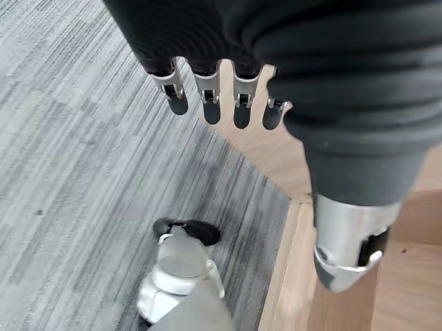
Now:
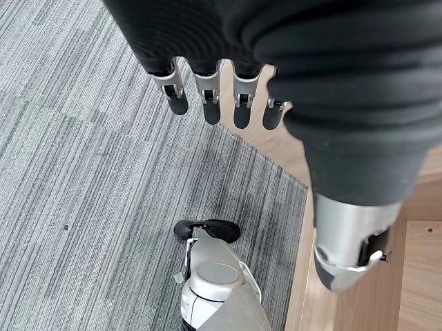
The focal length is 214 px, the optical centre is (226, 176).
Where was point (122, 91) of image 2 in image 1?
[116, 84]
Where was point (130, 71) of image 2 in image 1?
[127, 66]
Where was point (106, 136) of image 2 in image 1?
[94, 126]
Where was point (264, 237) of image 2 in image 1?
[244, 243]
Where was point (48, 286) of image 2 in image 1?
[14, 271]
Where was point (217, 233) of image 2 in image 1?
[196, 233]
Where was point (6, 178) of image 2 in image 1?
out of view
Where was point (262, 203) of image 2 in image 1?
[244, 210]
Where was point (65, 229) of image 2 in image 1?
[40, 214]
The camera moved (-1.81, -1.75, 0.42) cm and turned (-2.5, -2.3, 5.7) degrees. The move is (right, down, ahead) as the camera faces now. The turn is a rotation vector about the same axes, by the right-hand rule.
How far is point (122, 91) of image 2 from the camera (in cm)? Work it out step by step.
In image 1: (116, 84)
Lens distortion: small
With the camera's turn undone = (116, 84) rotated by (2.5, 2.3, -5.7) degrees = (116, 86)
Parallax in x = 116 - 122 = -6 px, too small to triangulate
Depth ≈ 59.2 cm
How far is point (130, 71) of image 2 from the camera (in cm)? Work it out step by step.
In image 1: (127, 66)
Lens distortion: small
With the camera's turn undone = (127, 66) rotated by (2.5, 2.3, -5.7) degrees = (124, 66)
Parallax in x = 124 - 130 = -6 px, too small to triangulate
Depth ≈ 60.7 cm
